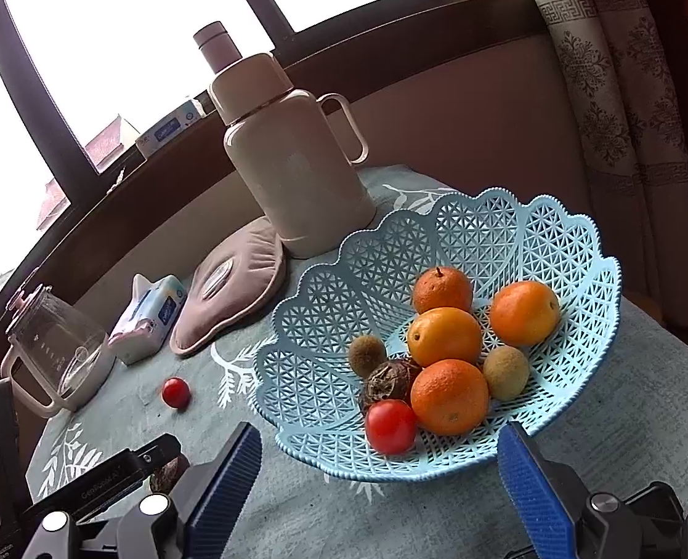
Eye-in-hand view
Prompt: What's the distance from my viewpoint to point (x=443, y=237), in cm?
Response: 28.2

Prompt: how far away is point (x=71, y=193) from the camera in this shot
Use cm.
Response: 68.8

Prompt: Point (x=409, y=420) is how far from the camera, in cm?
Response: 17.0

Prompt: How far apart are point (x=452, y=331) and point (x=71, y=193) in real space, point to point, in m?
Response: 0.877

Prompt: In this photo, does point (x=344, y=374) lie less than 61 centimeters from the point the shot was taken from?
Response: Yes

